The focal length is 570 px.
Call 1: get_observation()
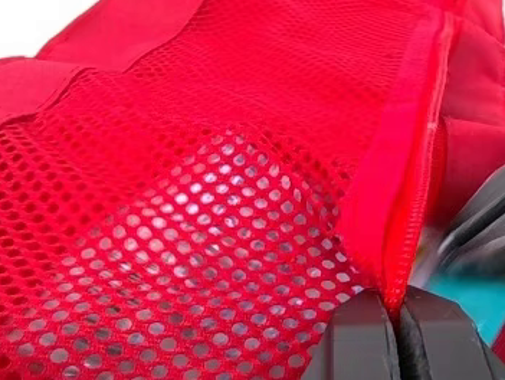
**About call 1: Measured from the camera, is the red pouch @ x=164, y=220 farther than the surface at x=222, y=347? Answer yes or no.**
yes

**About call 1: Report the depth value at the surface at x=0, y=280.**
Roughly 11.7 centimeters.

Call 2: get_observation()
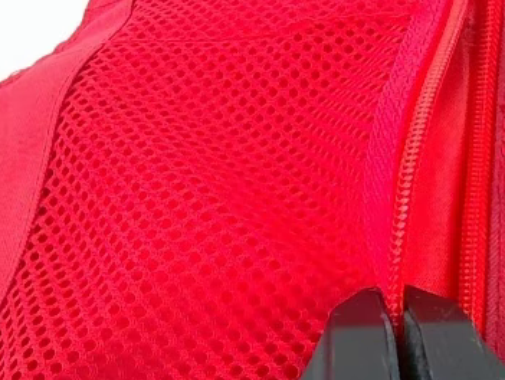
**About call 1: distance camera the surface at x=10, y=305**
About 11.1 centimeters from the camera.

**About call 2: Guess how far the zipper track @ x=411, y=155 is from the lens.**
10.8 centimeters from the camera.

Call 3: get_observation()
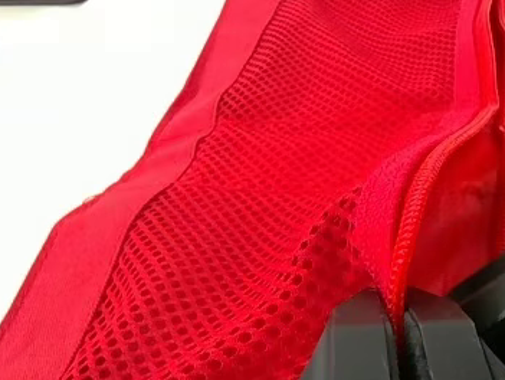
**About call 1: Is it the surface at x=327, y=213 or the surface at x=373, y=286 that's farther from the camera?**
the surface at x=327, y=213

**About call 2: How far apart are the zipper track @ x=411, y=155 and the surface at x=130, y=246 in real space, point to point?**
6.3 centimeters

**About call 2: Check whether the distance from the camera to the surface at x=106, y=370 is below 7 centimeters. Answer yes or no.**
no

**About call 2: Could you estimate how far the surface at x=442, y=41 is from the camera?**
13.4 centimeters from the camera.

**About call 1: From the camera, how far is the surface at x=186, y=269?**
Roughly 12.3 centimeters from the viewpoint.

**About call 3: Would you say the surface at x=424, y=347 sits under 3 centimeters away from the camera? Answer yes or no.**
no

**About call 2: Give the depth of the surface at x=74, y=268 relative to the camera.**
13.4 centimeters, roughly.

